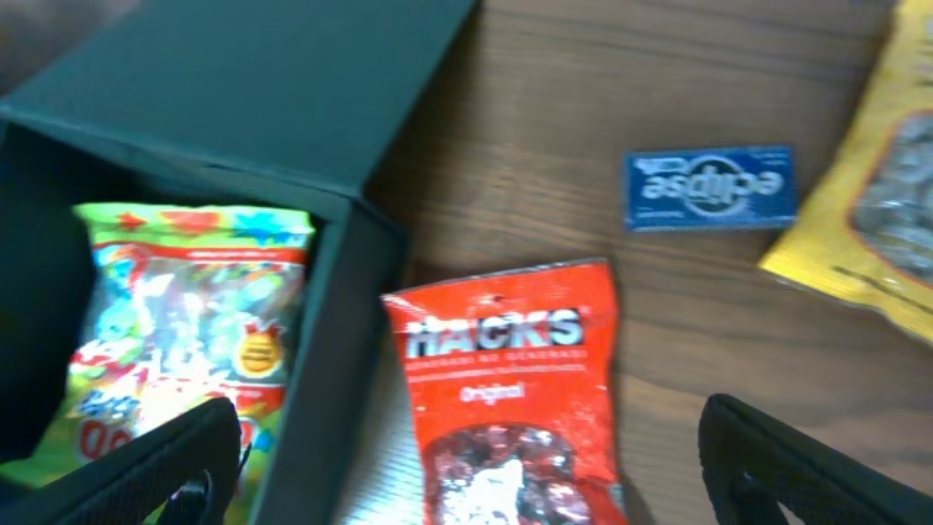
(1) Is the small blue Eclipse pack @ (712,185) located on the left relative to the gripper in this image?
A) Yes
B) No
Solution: B) No
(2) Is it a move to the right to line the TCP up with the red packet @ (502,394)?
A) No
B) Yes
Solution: B) Yes
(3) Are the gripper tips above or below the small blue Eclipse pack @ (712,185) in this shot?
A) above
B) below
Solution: B) below
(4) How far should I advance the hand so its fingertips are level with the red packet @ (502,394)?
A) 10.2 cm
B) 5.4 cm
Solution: A) 10.2 cm
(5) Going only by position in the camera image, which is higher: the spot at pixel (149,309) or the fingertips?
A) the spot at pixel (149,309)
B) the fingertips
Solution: A) the spot at pixel (149,309)
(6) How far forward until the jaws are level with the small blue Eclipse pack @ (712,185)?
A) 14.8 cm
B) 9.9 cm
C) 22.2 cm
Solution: A) 14.8 cm
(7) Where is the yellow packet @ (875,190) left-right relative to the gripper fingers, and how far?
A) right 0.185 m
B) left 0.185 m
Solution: A) right 0.185 m
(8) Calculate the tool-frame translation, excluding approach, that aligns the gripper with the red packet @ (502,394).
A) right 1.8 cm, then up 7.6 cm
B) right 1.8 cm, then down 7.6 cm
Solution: B) right 1.8 cm, then down 7.6 cm
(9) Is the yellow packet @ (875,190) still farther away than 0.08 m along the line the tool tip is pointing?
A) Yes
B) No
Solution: A) Yes
